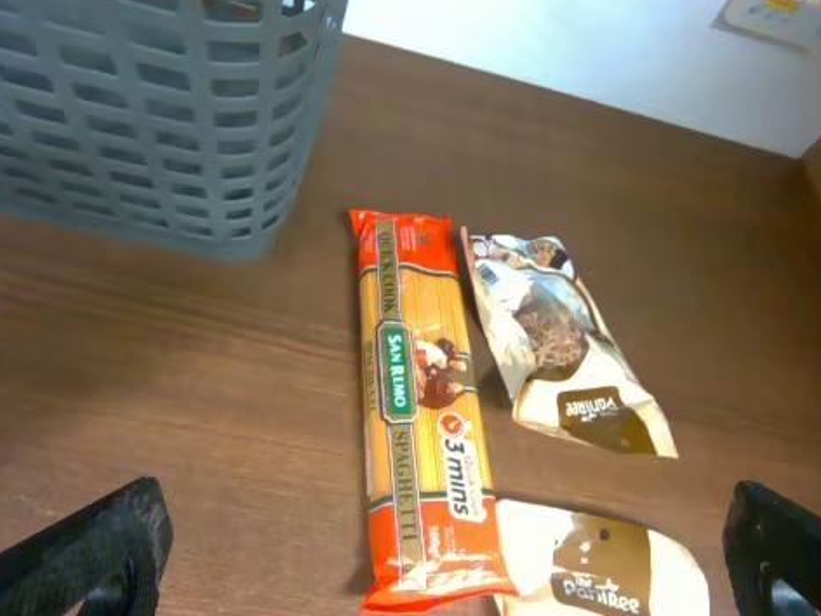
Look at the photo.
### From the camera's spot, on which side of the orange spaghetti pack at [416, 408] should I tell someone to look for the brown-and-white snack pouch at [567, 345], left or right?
Right

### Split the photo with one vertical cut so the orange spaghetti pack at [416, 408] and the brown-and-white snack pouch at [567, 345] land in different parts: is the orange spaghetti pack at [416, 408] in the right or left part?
Left

